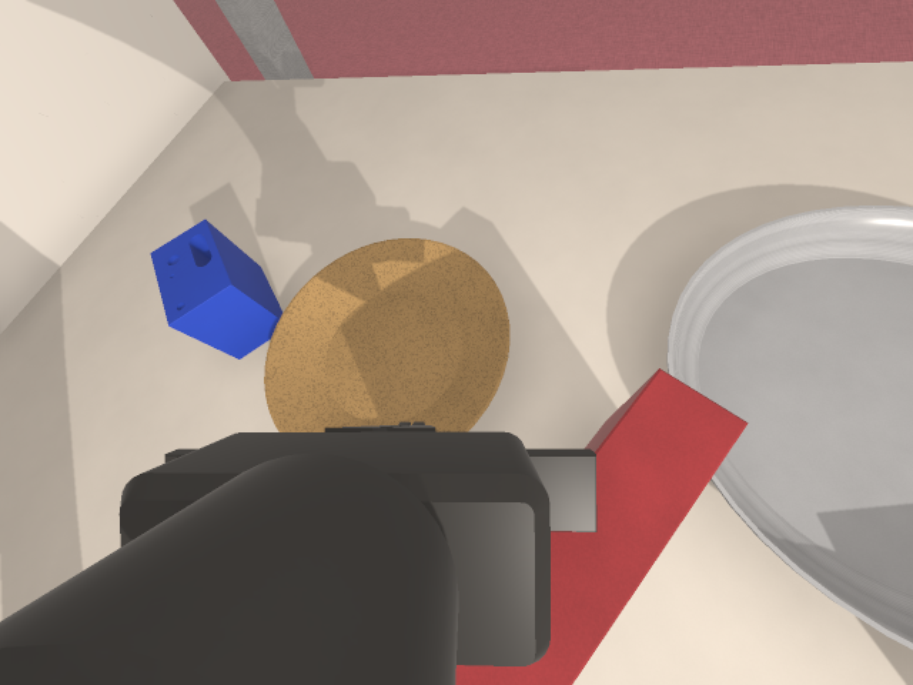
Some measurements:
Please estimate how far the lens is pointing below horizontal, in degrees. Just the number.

63

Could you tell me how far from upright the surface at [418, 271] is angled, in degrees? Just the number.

59

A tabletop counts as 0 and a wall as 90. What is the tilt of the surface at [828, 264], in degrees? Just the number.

2

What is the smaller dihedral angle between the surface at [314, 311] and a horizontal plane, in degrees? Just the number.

32

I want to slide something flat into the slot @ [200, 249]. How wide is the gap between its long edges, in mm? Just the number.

14

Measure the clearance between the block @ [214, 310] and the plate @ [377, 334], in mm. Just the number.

11

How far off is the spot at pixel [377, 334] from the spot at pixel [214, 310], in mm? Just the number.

119

